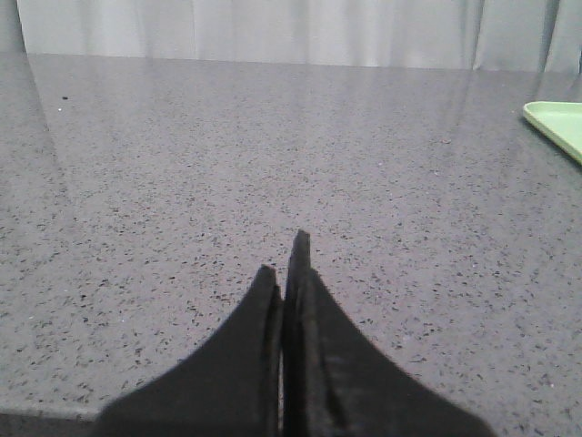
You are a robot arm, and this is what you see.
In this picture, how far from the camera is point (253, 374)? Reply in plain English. The depth at point (253, 374) is 2.5 inches.
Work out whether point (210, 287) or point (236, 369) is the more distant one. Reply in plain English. Of point (210, 287) and point (236, 369), the one with the larger depth is point (210, 287).
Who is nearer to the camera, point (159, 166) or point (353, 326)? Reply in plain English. When point (159, 166) and point (353, 326) are compared by distance to the camera, the closer is point (353, 326).
